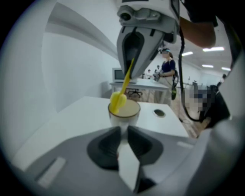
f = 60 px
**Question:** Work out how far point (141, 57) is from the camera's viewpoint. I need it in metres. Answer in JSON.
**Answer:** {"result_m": 0.087}

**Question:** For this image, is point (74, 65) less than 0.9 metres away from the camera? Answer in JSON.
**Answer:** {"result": true}

